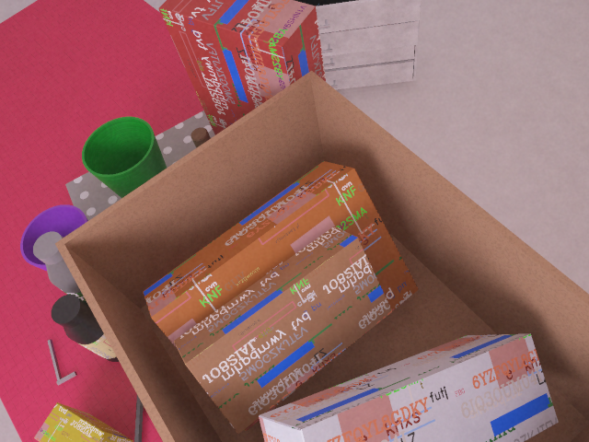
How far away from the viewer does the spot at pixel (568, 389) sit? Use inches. 18 inches
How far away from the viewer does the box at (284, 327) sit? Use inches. 16 inches
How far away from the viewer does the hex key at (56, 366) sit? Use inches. 23 inches
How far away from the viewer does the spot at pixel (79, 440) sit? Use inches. 19 inches
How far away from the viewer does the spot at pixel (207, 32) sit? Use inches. 20 inches
